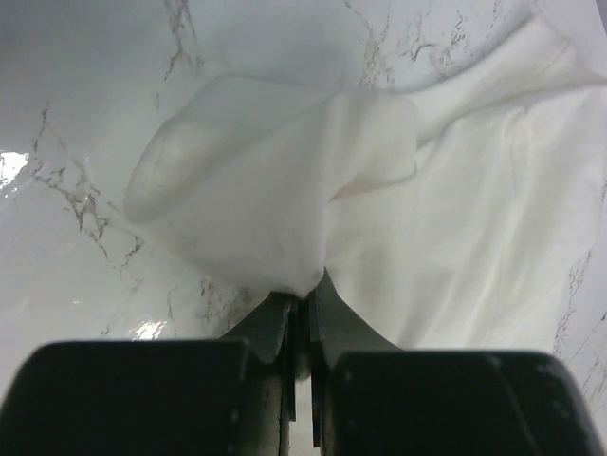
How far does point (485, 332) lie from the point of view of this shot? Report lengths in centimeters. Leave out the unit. 22.2
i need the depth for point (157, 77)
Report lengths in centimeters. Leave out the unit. 12.6
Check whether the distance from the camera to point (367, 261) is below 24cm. yes
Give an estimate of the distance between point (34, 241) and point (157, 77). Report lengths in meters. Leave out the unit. 0.069
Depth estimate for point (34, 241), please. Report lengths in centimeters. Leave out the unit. 12.3
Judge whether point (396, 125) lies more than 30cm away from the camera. no
